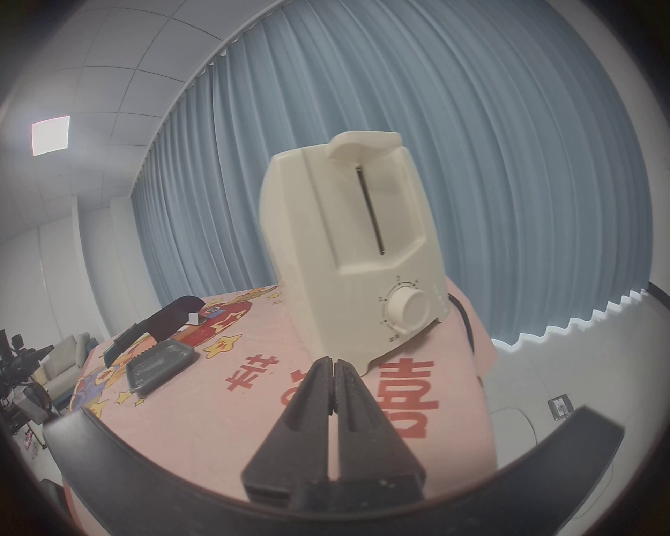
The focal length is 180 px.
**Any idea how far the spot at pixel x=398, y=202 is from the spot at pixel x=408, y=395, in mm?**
Roughly 131mm

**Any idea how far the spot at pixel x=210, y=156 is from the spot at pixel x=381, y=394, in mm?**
Roughly 1672mm

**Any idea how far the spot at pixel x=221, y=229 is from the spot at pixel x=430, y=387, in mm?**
Roughly 1508mm

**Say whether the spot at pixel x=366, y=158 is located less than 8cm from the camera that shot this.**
No

